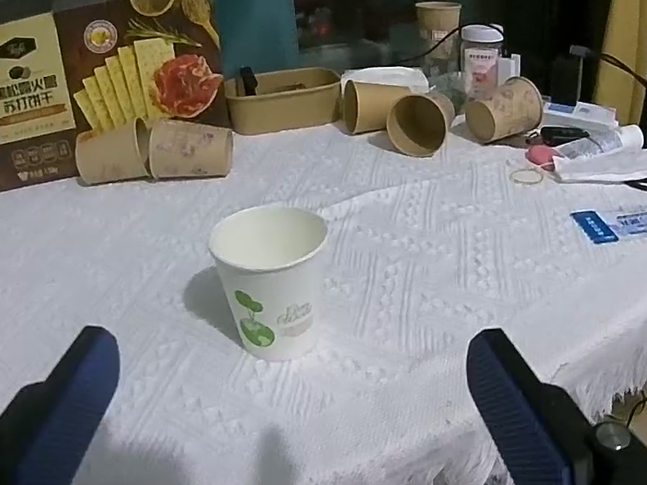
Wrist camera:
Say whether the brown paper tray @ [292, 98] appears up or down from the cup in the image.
Up.

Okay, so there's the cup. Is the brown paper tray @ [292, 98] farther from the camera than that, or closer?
Farther.

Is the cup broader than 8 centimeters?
No.

